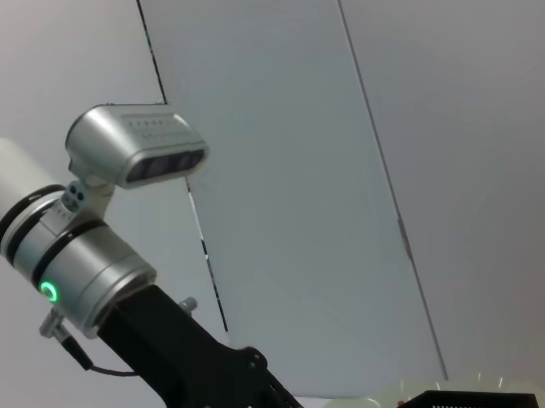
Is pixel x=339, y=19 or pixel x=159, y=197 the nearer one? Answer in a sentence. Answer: When pixel x=339, y=19 and pixel x=159, y=197 are compared by distance to the camera, the closer is pixel x=339, y=19.
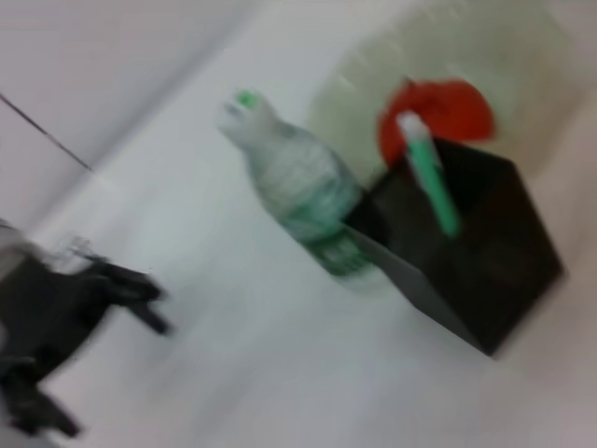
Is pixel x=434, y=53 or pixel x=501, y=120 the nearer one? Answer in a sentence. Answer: When pixel x=434, y=53 and pixel x=501, y=120 are compared by distance to the camera, the closer is pixel x=501, y=120.
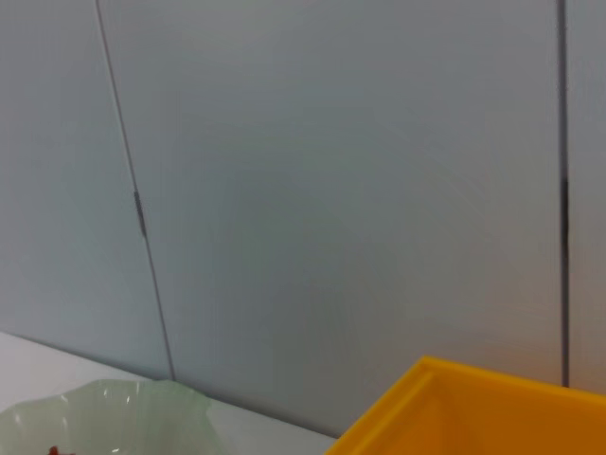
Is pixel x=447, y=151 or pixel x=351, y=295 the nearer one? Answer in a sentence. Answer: When pixel x=447, y=151 and pixel x=351, y=295 are compared by distance to the camera, the closer is pixel x=447, y=151.
